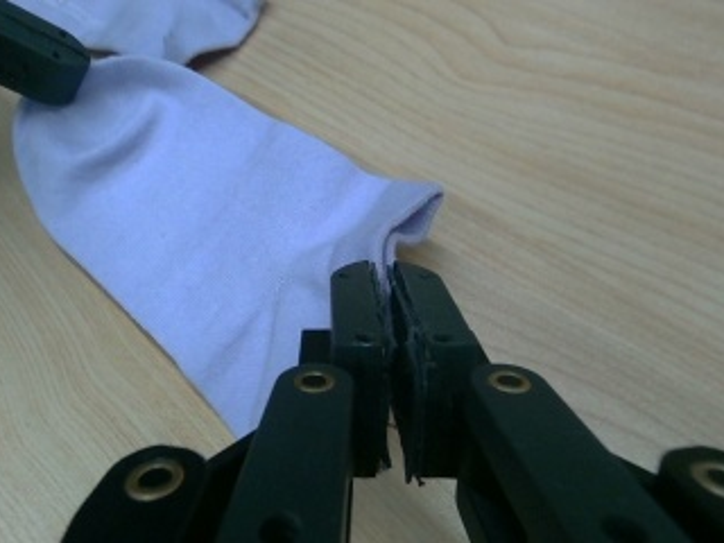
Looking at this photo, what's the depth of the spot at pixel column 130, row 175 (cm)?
18.6 centimetres

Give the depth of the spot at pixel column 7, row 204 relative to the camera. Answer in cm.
19.7 centimetres

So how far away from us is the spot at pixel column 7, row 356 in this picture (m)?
0.161 metres

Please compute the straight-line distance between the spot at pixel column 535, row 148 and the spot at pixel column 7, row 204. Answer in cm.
20.9 centimetres

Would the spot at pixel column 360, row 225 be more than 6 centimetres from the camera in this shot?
Yep

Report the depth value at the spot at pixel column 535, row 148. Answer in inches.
6.8 inches

